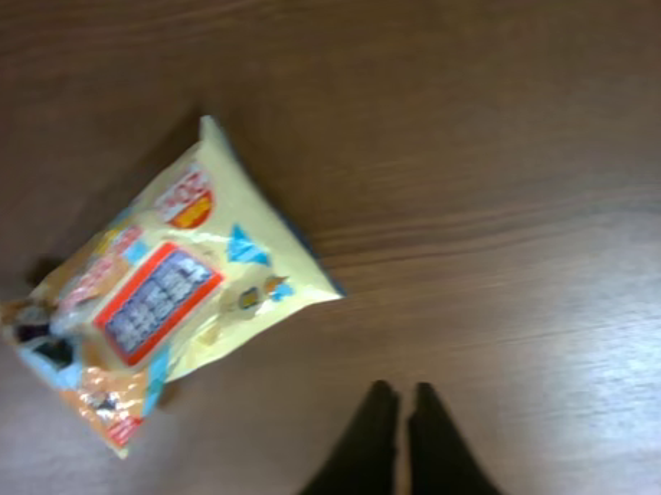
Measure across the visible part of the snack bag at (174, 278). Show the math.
Actual size ≈ 18.4 cm
Edge pixels: (41, 376), (270, 208)
Size in pixels = √((270 − 41)² + (376 − 208)²) = 284 px
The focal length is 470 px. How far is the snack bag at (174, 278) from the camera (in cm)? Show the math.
Distance = focal length × actual size / size in pixels = 470 × 18.4 / 284 = 30.5 cm
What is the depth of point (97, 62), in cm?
28.9
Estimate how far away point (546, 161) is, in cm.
30.3
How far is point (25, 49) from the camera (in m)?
0.288
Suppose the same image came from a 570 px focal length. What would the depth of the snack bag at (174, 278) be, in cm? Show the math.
Distance = focal length × actual size / size in pixels = 570 × 18.4 / 284 = 36.9 cm
